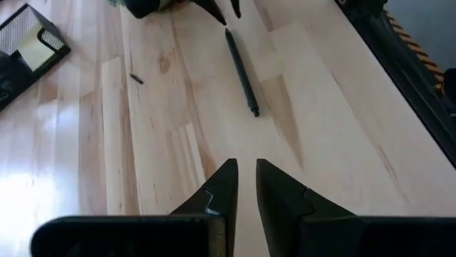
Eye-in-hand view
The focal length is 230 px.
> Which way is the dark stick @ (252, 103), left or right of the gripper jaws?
right
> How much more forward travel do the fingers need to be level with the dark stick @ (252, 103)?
17.2 centimeters
